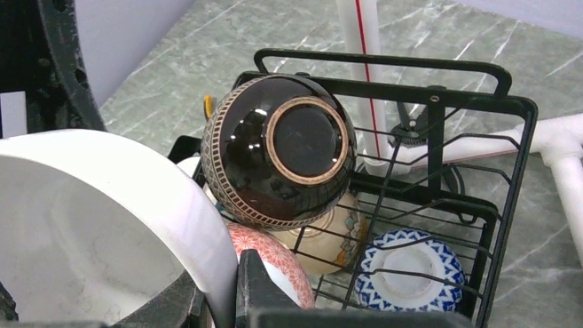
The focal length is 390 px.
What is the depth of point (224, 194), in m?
0.256
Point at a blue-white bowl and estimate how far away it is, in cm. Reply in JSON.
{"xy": [408, 276], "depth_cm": 36.8}
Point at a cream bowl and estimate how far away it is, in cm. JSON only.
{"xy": [324, 244], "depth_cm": 41.5}
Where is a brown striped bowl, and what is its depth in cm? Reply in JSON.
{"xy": [275, 151], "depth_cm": 22.8}
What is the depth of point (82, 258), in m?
0.157
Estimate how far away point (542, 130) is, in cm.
41.2
